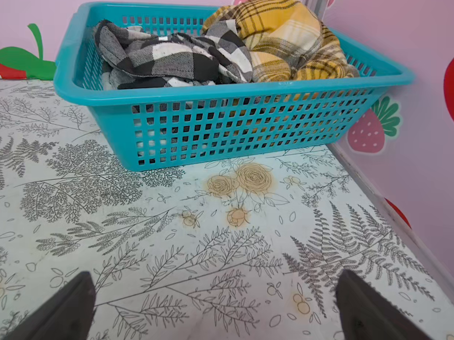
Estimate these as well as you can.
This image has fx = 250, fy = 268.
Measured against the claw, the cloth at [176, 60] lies left.
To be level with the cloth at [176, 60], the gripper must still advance 18 centimeters.
